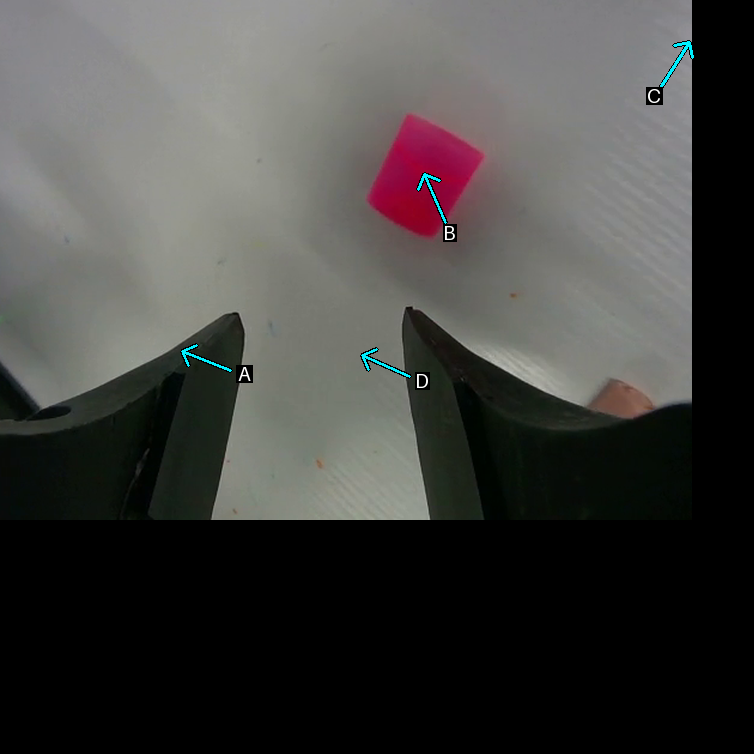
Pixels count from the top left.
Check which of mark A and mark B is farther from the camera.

Mark B.

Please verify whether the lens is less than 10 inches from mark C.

Yes.

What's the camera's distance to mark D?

7.3 inches.

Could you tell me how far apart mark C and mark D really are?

5.4 inches.

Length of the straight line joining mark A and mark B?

3.4 inches.

